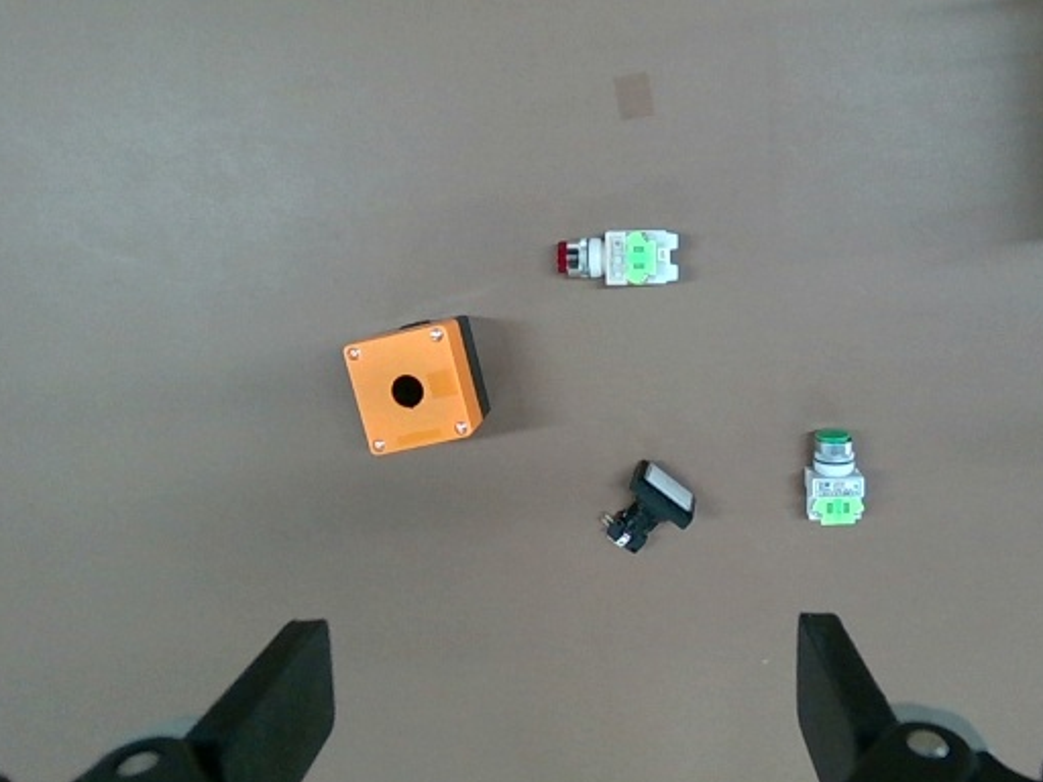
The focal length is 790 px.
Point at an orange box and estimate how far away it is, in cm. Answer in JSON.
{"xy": [416, 375], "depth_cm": 51.6}
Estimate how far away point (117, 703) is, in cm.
62.9
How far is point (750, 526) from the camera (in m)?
0.587
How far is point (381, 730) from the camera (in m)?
0.624
